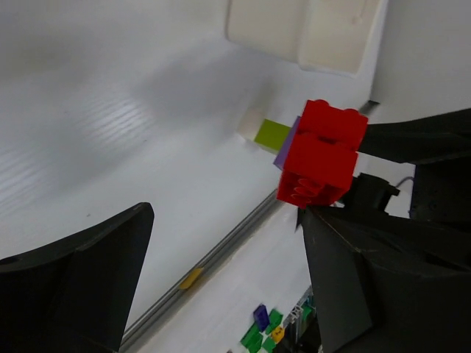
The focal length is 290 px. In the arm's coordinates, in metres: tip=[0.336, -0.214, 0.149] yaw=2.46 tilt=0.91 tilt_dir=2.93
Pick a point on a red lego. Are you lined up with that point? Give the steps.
Red lego: pixel (321, 159)
Where the gripper would land if it went straight down: (97, 143)
Offset right in the picture ≈ 0.031 m
Offset up in the picture ≈ 0.029 m (measured parallel to the ground, though from here the point appears below the landing spot)
Picture right, in the arm's axes = (cos(yaw), sin(yaw)) = (cos(2.46), sin(2.46)) = (-0.777, 0.630)
Picture up, in the arm's axes = (-sin(yaw), cos(yaw)) = (-0.630, -0.777)
Move = offset right × picture right + offset up × picture up = 0.031 × (-0.777, 0.630) + 0.029 × (-0.630, -0.777) = (-0.042, -0.003) m
Goal = tip + move = (0.336, -0.214) + (-0.042, -0.003) = (0.294, -0.217) m
Length of the move = √((-0.042)² + (-0.003)²) = 0.042 m
Lined up (within 0.02 m)? 0.042 ≥ 0.02, so no
